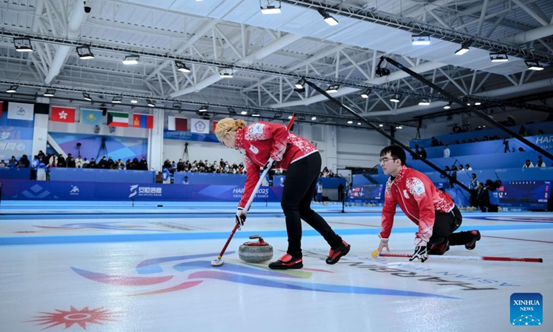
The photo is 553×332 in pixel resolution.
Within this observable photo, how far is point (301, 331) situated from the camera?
151 centimetres

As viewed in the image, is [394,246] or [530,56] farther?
[530,56]

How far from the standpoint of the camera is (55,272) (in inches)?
104

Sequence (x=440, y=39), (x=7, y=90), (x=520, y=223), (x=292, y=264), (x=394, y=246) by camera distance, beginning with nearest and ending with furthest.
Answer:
1. (x=292, y=264)
2. (x=394, y=246)
3. (x=520, y=223)
4. (x=440, y=39)
5. (x=7, y=90)

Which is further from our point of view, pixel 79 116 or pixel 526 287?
pixel 79 116

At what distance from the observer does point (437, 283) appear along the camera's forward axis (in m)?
2.42

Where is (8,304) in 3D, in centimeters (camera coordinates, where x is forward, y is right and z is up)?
(185, -118, -61)

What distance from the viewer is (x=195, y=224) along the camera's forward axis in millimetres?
6512

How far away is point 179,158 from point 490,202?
1861 cm

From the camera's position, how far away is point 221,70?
16.5m

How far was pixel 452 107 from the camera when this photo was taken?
27.5 meters

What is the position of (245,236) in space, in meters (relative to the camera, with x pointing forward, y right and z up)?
(5.09, -0.38, -0.85)

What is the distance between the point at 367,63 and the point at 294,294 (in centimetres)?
1858

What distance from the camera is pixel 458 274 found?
2.73m

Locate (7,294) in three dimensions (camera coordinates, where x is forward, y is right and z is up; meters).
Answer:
(2.04, -1.31, -0.62)

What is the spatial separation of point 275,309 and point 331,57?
1871 cm

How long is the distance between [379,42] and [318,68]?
31.9ft

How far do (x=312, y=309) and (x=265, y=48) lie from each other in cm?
1407

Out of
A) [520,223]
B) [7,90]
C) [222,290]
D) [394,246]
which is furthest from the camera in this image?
[7,90]

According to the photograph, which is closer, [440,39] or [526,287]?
[526,287]

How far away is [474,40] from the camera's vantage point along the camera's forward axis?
468 inches

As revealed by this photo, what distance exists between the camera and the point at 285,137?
2967 millimetres

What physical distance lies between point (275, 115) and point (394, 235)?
21.4m
